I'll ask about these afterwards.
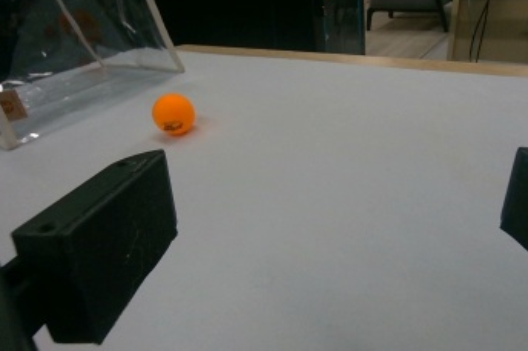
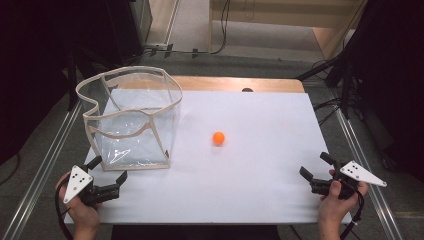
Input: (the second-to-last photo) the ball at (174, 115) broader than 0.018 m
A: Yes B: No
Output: A
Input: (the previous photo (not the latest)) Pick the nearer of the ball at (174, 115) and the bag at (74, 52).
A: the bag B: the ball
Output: B
